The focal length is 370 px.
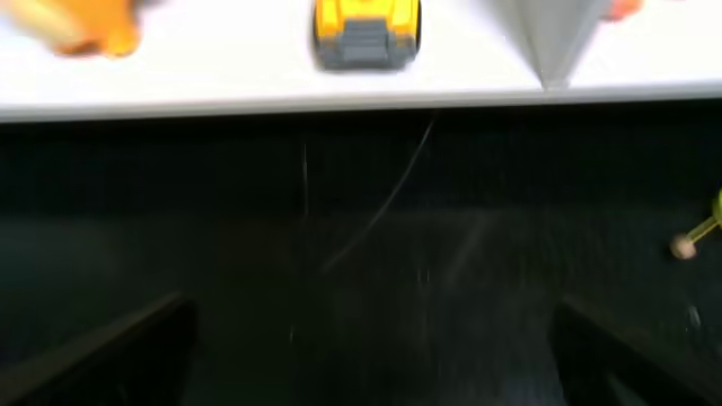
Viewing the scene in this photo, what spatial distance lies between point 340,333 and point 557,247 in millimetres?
167

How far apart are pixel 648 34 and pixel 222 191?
12.25 inches

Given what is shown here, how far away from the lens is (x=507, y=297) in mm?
249

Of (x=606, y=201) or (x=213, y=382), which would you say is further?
(x=606, y=201)

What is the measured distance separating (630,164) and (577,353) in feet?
0.91

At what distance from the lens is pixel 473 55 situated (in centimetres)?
22.1

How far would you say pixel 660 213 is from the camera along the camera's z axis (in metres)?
0.27

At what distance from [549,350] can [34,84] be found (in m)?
0.37

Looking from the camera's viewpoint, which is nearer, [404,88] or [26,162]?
[404,88]

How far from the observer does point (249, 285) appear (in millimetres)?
263

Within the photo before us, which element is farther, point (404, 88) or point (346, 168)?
point (346, 168)

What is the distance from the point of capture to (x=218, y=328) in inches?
9.85

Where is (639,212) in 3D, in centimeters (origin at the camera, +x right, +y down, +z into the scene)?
(21.4, 0.6, 27.1)

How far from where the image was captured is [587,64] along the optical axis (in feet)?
0.69

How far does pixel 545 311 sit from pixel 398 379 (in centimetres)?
10.8

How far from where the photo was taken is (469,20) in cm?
23.5

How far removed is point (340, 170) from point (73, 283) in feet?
0.72

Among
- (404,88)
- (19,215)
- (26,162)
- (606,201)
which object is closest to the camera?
(404,88)

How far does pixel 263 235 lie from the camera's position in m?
0.28

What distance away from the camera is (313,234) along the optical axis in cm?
27.9

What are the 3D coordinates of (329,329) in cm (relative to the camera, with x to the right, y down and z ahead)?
(-1.5, 8.5, 24.6)

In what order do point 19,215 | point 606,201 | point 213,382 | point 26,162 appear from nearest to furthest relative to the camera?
1. point 213,382
2. point 606,201
3. point 19,215
4. point 26,162

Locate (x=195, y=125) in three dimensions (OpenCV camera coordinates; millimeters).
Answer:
(-145, -72, 336)
